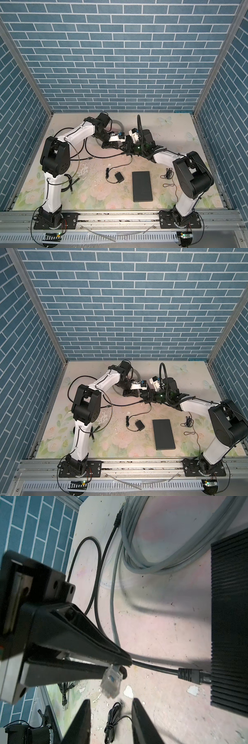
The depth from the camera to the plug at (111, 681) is 9.0 centimeters.
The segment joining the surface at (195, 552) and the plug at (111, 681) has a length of 17.7 centimeters.
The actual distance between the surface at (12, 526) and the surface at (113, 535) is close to 43.0 centimeters.
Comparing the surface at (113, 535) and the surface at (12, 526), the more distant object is the surface at (12, 526).
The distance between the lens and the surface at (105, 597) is 31.7 centimeters.
